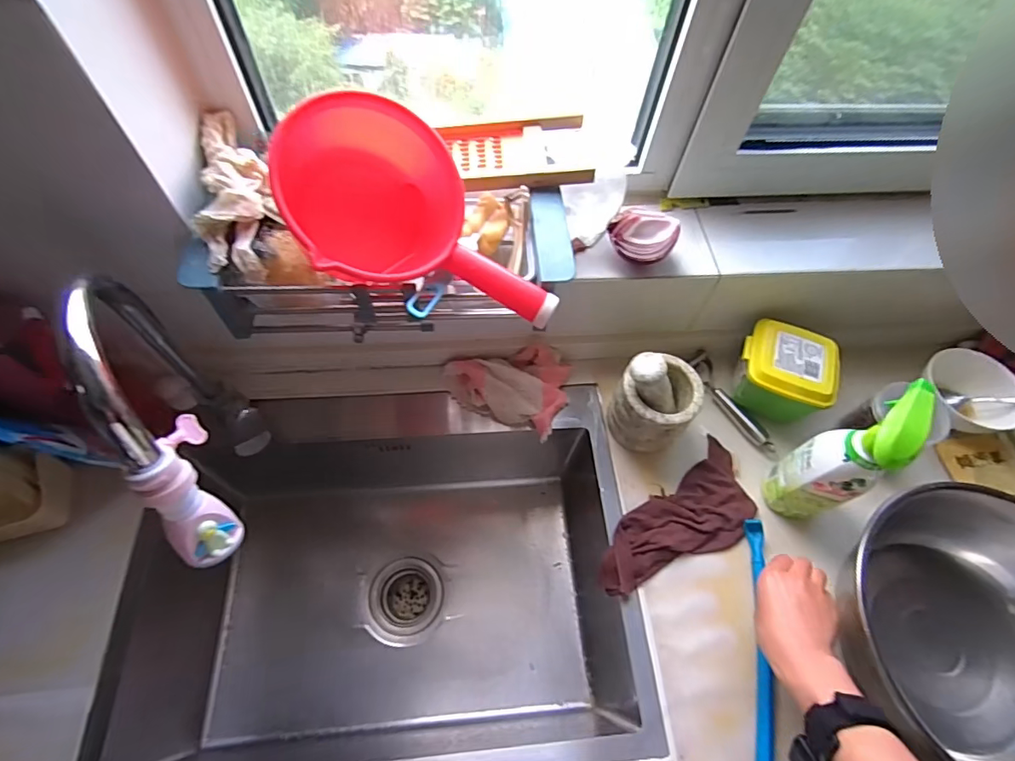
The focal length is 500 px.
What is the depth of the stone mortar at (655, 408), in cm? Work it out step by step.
Edge pixels: (653, 352), (653, 453)
Actual size: about 13.5 cm
Size in the image = 453 - 352 = 101 px
Depth = focal length * actual size / size in the image = 500 * 13.5 / 101 = 66.8 cm
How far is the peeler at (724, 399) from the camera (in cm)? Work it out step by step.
Edge pixels: (693, 354), (771, 456)
Actual size: about 19.0 cm
Size in the image = sqrt((771 - 693)^2 + (456 - 354)^2) = 128 px
Depth = focal length * actual size / size in the image = 500 * 19.0 / 128 = 74.2 cm
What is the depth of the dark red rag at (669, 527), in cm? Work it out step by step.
Edge pixels: (606, 591), (734, 469)
Actual size: about 22.9 cm
Size in the image = sqrt((734 - 606)^2 + (591 - 469)^2) = 177 px
Depth = focal length * actual size / size in the image = 500 * 22.9 / 177 = 64.7 cm
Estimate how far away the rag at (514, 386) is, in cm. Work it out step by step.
Edge pixels: (444, 377), (569, 377)
Actual size: about 18.0 cm
Size in the image = 569 - 444 = 125 px
Depth = focal length * actual size / size in the image = 500 * 18.0 / 125 = 72.0 cm
